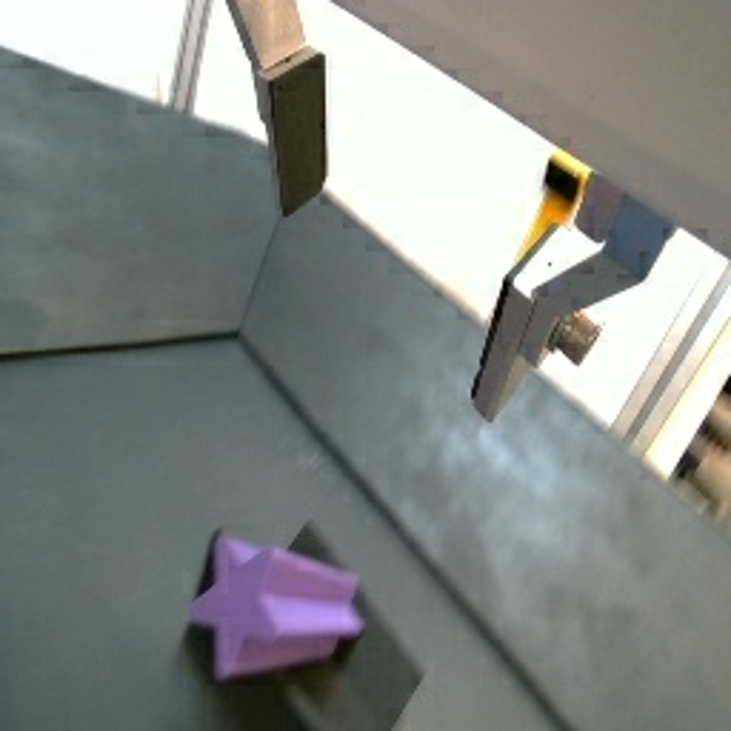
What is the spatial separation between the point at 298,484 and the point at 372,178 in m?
0.398

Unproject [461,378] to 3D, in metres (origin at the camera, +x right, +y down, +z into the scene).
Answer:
(0.117, 0.008, 0.505)

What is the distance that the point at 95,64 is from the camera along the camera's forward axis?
81.4cm

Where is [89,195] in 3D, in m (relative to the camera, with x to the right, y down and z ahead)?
(-0.265, -0.129, 0.440)

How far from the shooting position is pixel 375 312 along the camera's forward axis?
0.553m

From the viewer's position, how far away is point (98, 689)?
249 mm

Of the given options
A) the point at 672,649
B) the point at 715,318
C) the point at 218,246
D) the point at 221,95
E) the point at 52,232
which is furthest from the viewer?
the point at 221,95

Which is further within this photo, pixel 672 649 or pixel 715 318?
pixel 715 318

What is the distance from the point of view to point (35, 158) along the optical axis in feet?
1.329

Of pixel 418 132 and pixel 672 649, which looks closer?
pixel 672 649

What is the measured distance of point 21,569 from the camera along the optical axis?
0.274 meters

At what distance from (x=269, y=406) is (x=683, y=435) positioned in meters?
0.466

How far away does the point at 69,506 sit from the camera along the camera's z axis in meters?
0.317

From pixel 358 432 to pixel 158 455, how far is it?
0.676ft

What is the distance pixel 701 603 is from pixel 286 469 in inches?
15.21

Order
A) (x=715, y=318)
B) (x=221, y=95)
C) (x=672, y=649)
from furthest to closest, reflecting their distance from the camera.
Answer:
(x=221, y=95) > (x=715, y=318) > (x=672, y=649)

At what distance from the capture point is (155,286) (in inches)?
19.19

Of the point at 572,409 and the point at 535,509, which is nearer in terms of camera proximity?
the point at 535,509

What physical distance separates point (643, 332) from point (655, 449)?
0.102m

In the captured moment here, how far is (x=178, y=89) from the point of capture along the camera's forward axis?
0.902m

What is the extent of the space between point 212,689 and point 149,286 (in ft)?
1.077

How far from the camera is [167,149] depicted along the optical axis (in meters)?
0.510

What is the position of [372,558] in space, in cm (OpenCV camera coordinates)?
(1.5, 13.2, 41.6)
